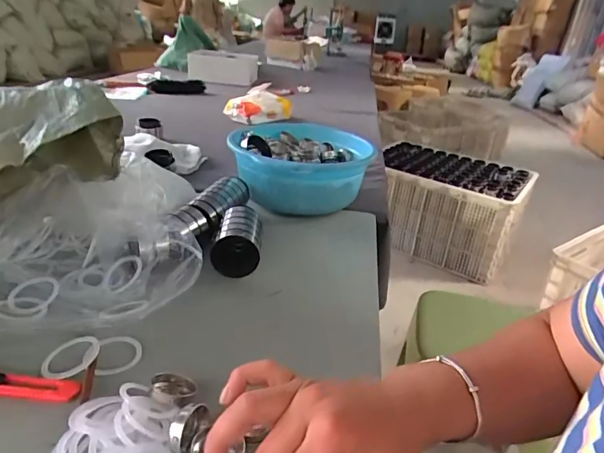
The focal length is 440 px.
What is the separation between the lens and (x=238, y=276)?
2.079ft

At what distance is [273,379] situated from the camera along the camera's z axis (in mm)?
312

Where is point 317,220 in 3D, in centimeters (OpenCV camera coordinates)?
(2.9, -1.1, 81.8)

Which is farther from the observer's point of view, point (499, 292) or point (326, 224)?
point (499, 292)

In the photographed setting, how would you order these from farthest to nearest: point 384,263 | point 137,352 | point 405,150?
1. point 405,150
2. point 384,263
3. point 137,352

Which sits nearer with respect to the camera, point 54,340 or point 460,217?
point 54,340

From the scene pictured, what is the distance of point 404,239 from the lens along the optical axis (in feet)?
6.907

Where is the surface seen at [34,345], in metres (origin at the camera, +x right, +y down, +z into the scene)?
(-0.292, 0.131, 0.483)

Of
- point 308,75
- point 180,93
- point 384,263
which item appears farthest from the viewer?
point 308,75

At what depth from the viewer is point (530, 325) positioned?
1.384ft

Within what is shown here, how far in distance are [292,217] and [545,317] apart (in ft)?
1.524

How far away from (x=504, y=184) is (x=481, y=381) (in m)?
1.860

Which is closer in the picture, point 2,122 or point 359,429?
point 359,429

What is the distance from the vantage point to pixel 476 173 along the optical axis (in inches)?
82.94

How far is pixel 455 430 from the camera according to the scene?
320 mm

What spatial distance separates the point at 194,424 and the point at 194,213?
0.347m

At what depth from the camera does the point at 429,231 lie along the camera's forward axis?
206.2cm

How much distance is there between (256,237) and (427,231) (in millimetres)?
1546

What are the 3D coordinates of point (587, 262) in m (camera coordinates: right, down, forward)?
(1.090, 0.136, 1.686)

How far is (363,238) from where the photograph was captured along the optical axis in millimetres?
808

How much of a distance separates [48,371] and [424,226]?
1833 mm

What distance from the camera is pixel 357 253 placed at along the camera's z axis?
0.785m

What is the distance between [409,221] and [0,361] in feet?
6.125
